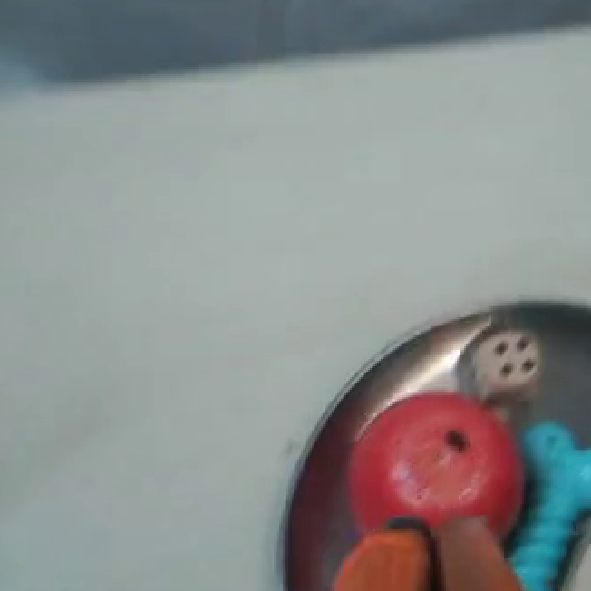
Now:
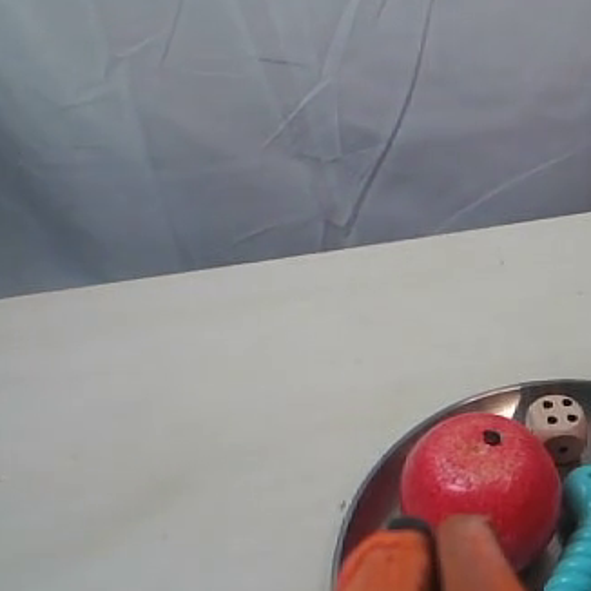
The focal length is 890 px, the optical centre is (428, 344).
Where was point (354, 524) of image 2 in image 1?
[303, 476]
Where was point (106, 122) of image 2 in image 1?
out of view
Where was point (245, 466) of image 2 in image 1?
[177, 387]
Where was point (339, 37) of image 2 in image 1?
out of view
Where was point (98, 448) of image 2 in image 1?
[1, 356]
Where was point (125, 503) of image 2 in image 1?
[40, 431]
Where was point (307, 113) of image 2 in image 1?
out of view
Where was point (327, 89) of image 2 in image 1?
out of view
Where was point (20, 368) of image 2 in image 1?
out of view
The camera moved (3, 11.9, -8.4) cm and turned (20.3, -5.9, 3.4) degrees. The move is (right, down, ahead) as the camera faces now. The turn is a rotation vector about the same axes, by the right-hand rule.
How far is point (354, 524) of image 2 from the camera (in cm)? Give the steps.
Same point in image 1: (303, 476)
Lens distortion: small
Without the rotation = (303, 476) rotated by (-20.3, 5.9, -3.4) degrees = (406, 835)
Disparity in y = 835 − 524 = 311 px
Pixels from centre = 835 − 344 = 491 px
Depth = (focal length × move down − pixels from centre × move ahead) ÷ disparity = (890 × 11.9 − 491 × (-8.4)) ÷ 311 = (10591 − (-4124.4)) ÷ 311 = 14715.4 ÷ 311 = 47.3 cm
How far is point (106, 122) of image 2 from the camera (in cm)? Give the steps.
Same point in image 1: out of view, so can't triangulate
Estimated depth ≈ 74.3 cm
